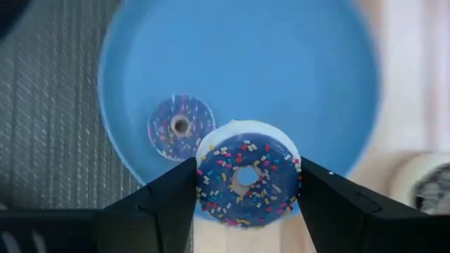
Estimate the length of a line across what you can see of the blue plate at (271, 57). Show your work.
Real span ≈ 17.4 cm
Opposite edges: (98, 91), (378, 91)
Span in pixels = 378 - 98 = 280 px
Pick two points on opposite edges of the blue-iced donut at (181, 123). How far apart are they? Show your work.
Real span ≈ 4.0 cm
Opposite edges: (159, 152), (198, 100)
Span in pixels = sqrt((198 - 159)^2 + (152 - 100)^2) = 65 px
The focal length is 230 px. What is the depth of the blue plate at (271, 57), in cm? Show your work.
Distance = focal length * real span / span in pixels = 230 * 17.4 / 280 = 14.3 cm
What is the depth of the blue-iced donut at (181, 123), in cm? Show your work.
Distance = focal length * real span / span in pixels = 230 * 4.0 / 65 = 14.2 cm
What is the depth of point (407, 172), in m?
0.16
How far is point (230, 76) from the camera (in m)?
0.15
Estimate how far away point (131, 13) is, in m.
0.14
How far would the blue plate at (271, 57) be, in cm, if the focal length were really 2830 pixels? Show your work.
Distance = focal length * real span / span in pixels = 2830 * 17.4 / 280 = 175.9 cm
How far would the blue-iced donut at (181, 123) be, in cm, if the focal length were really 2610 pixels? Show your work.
Distance = focal length * real span / span in pixels = 2610 * 4.0 / 65 = 160.6 cm
